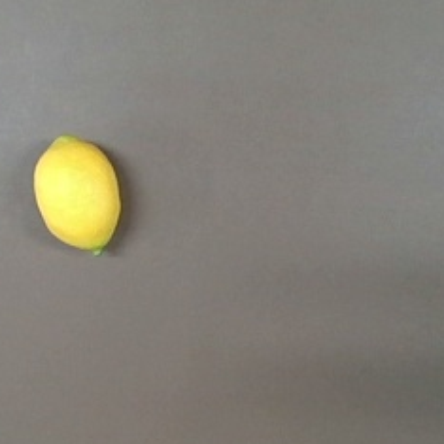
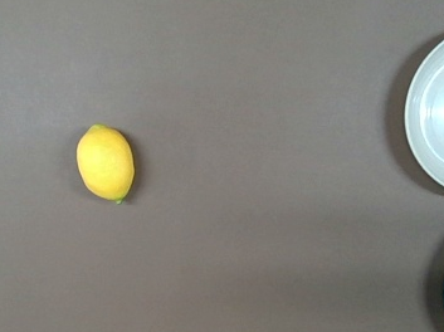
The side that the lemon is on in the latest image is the left.
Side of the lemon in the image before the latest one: left.
